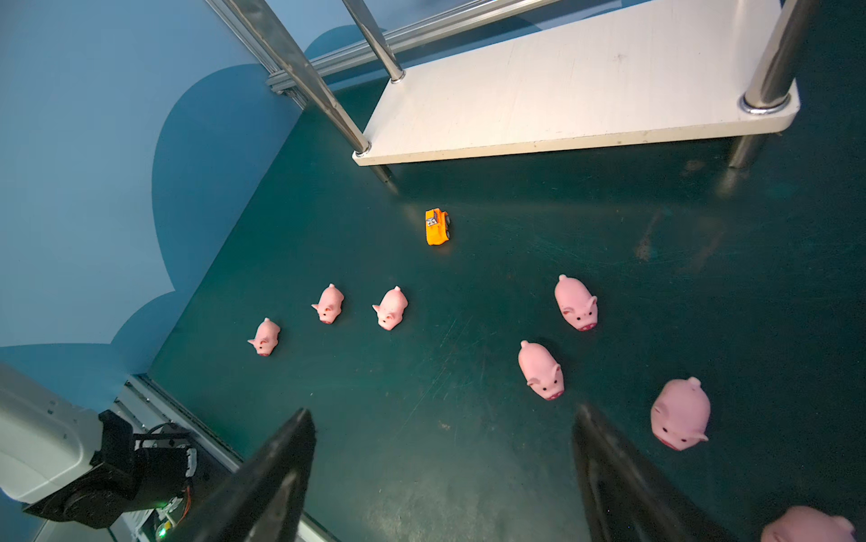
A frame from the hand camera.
Best lateral move for the gripper to clear the small pink plastic pig at pixel (542, 371): left.
The sideways direction that takes the gripper away from the corner pig at pixel (389, 311) is right.
